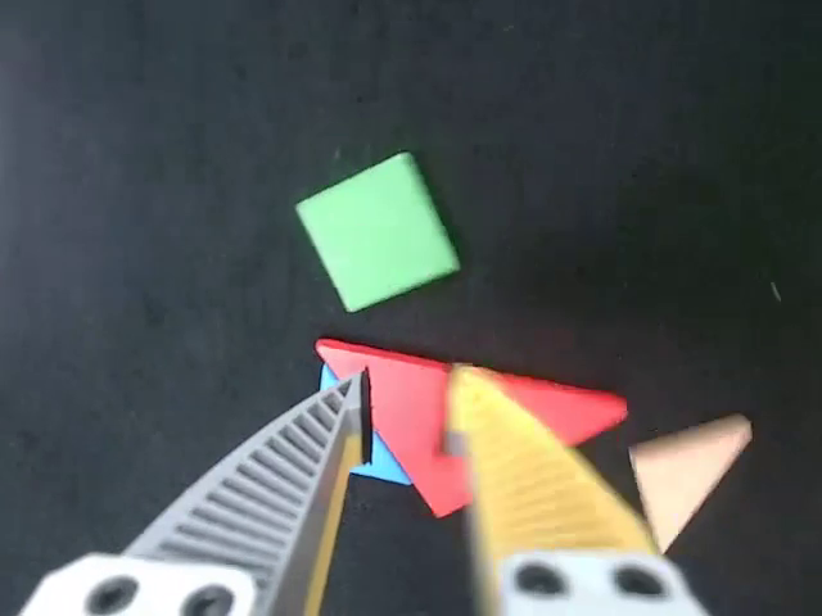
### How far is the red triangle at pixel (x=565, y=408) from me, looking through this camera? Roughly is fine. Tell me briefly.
Close to 177 mm.

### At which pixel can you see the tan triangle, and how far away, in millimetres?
(x=687, y=463), 183 mm

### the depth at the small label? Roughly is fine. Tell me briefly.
This image doesn't seem to have a small label in it.

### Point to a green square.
(x=375, y=231)

